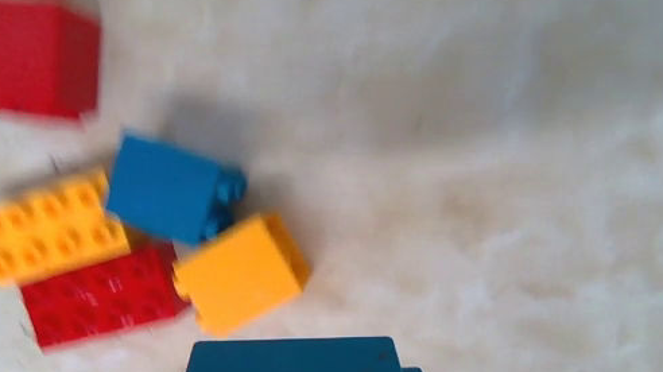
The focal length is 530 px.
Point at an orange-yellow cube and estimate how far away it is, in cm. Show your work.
Location: (239, 274)
Edge pixels: (192, 304), (295, 243)
Size in pixels = sqrt((295 - 192)^2 + (304 - 243)^2) = 120 px
True size: about 4.6 cm
Distance = focal length * true size / size in pixels = 530 * 4.6 / 120 = 20.3 cm
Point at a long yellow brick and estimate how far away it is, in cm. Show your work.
Location: (47, 240)
Edge pixels: (36, 192), (65, 271)
Size in pixels = sqrt((65 - 36)^2 + (271 - 192)^2) = 84 px
True size: about 3.4 cm
Distance = focal length * true size / size in pixels = 530 * 3.4 / 84 = 21.5 cm
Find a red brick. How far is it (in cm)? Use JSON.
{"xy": [101, 294], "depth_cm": 21.3}
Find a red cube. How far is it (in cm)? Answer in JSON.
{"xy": [37, 55], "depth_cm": 18.7}
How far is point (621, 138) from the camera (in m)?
0.196
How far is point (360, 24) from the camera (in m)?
0.201
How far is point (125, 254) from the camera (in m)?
0.211
